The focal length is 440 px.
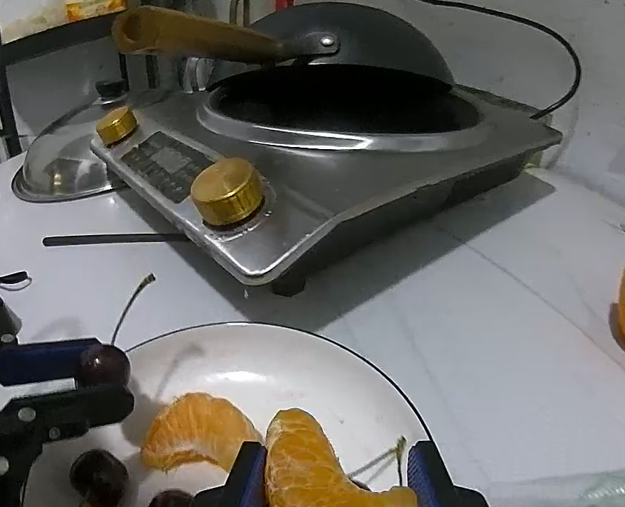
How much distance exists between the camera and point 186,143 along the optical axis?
343mm

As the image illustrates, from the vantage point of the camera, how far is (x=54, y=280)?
0.322m

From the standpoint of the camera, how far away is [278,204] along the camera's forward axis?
251 millimetres

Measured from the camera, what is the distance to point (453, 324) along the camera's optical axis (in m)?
0.277

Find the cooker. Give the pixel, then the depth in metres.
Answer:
[330, 171], 0.281 metres

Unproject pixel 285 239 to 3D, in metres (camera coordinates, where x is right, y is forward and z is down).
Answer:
(-0.014, 0.228, -0.007)

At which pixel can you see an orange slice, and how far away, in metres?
(337,498), 0.097 metres

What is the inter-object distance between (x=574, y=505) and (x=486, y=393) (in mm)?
103

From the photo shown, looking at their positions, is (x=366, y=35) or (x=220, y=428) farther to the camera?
(x=366, y=35)

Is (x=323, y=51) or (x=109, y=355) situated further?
(x=323, y=51)

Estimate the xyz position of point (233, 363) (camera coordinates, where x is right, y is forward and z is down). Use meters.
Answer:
(-0.042, 0.224, 0.057)

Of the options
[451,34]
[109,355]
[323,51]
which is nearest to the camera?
[109,355]

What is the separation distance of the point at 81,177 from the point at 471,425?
1.685 feet

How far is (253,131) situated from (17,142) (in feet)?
2.488

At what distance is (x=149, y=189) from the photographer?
30.7cm

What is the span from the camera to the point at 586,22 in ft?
1.357

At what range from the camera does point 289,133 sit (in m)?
0.313

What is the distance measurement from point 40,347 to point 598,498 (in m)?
0.245

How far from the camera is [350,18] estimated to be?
1.367 ft
